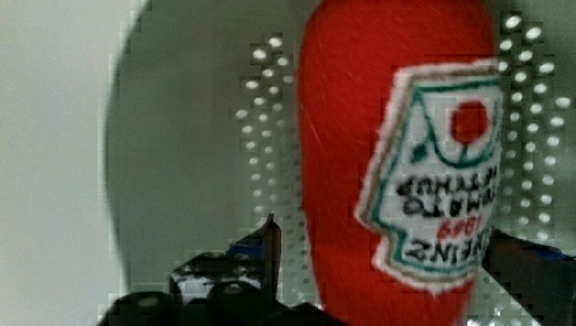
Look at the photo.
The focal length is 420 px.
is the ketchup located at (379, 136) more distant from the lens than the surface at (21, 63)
No.
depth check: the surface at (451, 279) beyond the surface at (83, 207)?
No.
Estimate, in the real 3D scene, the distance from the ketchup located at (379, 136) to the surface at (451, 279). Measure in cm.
Approximately 5.7 centimetres.
